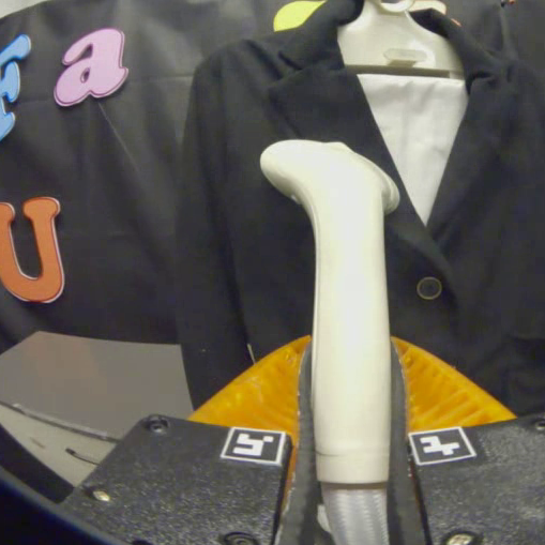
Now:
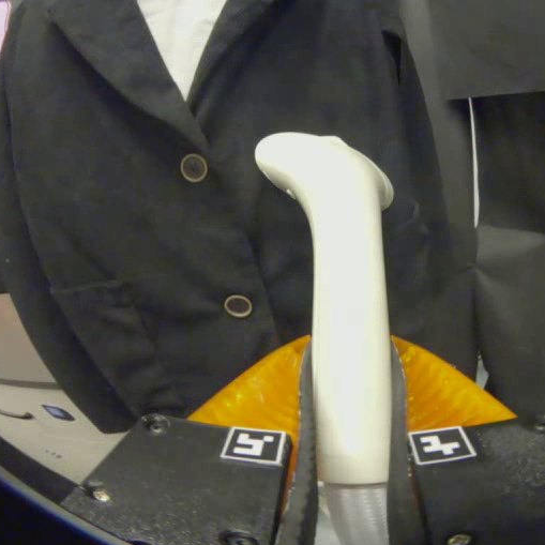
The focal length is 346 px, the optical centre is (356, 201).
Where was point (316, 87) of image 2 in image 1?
[519, 221]
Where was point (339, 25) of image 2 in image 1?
[534, 164]
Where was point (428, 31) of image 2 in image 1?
hidden
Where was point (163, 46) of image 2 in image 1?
[399, 165]
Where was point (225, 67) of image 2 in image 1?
[461, 201]
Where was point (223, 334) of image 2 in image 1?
hidden
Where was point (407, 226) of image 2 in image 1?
out of view
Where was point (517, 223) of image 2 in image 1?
out of view
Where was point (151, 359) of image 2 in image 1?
hidden
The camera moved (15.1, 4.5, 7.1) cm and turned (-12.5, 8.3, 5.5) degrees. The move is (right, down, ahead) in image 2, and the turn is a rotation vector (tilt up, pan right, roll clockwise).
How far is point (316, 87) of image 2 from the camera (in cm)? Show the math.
Match in image 1: (519, 221)
Lens distortion: too large to triangulate
Depth by eye: about 27.5 cm
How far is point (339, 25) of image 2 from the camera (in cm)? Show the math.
Match in image 1: (534, 164)
Lens distortion: too large to triangulate
Depth by eye: about 27.3 cm
